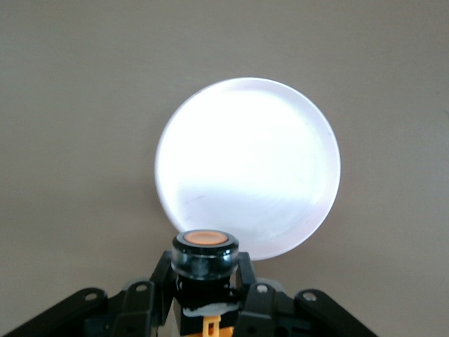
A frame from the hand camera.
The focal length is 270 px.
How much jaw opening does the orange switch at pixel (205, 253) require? 30 mm.
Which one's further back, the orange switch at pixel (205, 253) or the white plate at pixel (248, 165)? The white plate.
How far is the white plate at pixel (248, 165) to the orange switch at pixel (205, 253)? 176 mm.
